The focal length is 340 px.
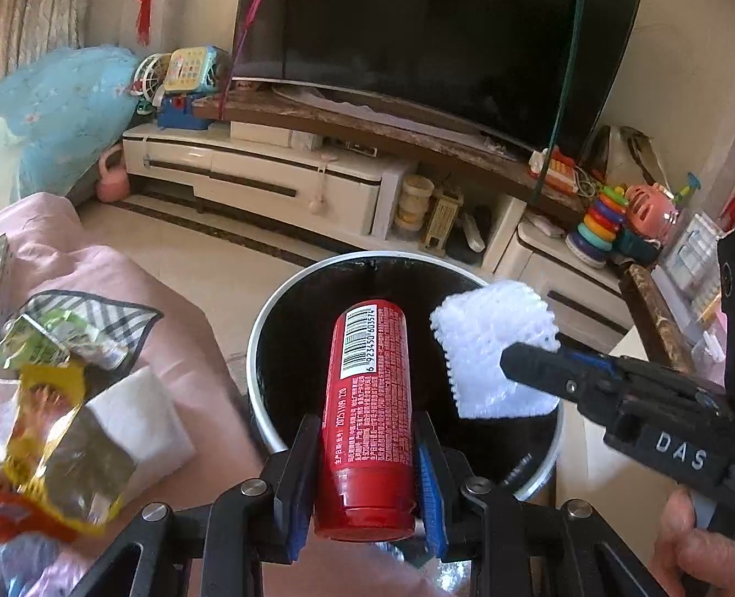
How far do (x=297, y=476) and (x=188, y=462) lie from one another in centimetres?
9.5

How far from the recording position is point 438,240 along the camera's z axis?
38.87 inches

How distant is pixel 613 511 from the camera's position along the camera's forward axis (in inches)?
19.52

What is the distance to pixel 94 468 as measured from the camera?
0.103 metres

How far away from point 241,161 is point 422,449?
104.8cm

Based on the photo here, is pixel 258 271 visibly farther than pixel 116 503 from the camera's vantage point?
Yes

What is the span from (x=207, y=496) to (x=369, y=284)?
0.591ft

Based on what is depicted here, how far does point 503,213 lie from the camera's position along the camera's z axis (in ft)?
3.023

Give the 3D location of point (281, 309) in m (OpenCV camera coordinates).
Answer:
(-0.055, 0.006, 0.212)

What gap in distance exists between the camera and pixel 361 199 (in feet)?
2.961

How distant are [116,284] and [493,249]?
3.119 feet

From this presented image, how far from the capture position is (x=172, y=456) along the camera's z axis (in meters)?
0.127

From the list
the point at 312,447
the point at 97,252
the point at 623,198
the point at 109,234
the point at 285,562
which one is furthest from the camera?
the point at 109,234

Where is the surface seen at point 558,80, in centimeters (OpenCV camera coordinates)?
(53.4, -63.8, 70.9)

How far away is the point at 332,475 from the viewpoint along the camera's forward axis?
0.087m

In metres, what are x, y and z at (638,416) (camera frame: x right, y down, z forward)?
(0.102, 0.040, 0.091)

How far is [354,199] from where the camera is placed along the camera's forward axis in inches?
35.78

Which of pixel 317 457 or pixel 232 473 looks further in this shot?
pixel 232 473

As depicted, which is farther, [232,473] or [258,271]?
[258,271]

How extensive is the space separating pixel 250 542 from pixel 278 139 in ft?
3.382

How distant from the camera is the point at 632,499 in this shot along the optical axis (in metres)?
0.466

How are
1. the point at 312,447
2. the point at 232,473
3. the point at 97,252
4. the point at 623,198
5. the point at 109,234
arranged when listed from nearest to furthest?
the point at 312,447 < the point at 232,473 < the point at 97,252 < the point at 623,198 < the point at 109,234

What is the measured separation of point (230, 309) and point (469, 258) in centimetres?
69.8
